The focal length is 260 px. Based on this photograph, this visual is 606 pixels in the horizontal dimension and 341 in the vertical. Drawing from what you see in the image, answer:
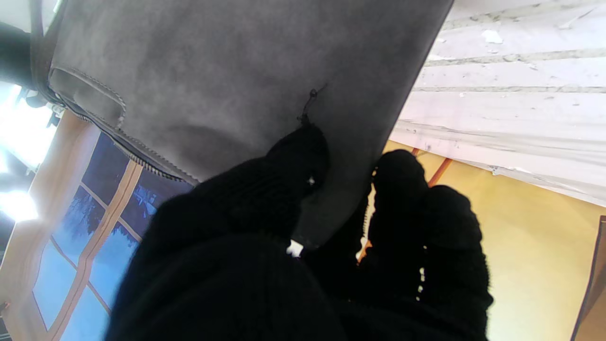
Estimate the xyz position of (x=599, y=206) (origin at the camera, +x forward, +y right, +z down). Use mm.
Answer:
(403, 477, 54)

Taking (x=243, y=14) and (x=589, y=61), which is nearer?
(x=243, y=14)

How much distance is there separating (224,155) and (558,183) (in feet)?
1.63

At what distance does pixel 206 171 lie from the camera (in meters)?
0.16

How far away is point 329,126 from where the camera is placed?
5.27 inches

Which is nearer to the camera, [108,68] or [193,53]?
[193,53]

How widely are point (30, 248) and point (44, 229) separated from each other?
98 millimetres

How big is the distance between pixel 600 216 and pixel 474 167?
188mm

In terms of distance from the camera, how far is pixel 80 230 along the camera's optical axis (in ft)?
2.71

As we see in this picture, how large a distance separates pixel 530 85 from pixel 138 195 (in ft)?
2.86

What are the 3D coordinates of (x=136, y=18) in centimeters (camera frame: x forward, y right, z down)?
(16.9, -10.9, -10.3)

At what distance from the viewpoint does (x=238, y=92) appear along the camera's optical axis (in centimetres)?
15.0

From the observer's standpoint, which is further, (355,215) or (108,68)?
(108,68)

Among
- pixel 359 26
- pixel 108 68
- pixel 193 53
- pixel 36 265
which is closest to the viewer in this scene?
pixel 359 26

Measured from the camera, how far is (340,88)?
0.13 meters

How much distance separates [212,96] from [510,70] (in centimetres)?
23.4

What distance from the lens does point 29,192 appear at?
1.03m

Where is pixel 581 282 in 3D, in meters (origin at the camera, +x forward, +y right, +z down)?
(0.375, 0.417, 0.163)

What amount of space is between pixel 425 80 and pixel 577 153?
194mm

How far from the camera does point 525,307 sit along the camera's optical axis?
1.272 feet

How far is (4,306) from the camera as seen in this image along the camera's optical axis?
0.92 metres

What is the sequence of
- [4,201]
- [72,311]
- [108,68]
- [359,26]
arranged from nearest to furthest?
[359,26] < [108,68] < [72,311] < [4,201]

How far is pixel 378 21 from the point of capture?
12.4 centimetres
